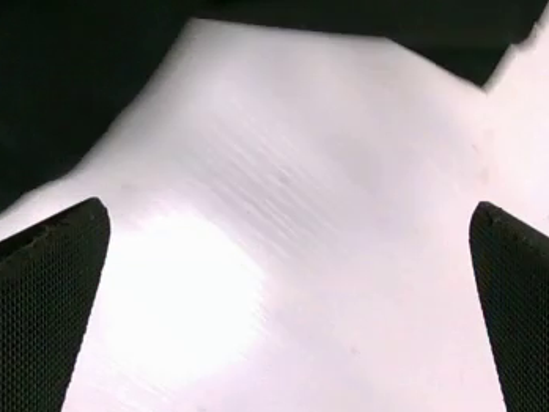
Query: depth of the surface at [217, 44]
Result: Roughly 10.2 inches from the viewpoint.
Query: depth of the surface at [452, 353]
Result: Roughly 14.6 inches from the viewpoint.
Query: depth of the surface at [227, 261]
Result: Roughly 12.3 inches from the viewpoint.
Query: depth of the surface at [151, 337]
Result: Roughly 12.8 inches from the viewpoint.
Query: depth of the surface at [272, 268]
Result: Roughly 12.5 inches from the viewpoint.
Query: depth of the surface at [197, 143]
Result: Roughly 11.0 inches from the viewpoint.
